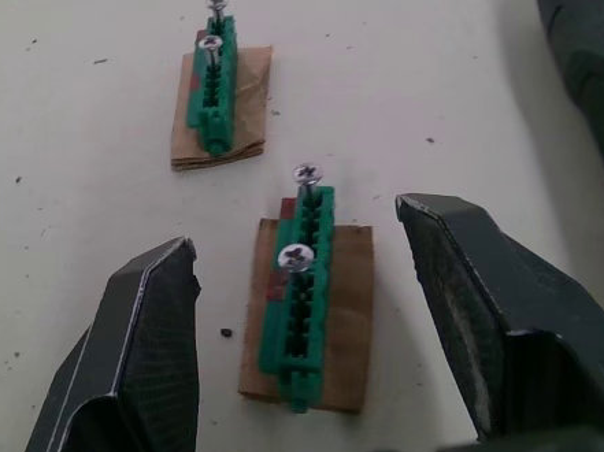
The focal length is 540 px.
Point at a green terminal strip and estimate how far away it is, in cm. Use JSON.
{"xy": [295, 321], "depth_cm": 9.4}
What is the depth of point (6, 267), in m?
0.12
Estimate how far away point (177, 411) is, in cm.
8.8
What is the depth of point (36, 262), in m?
0.12
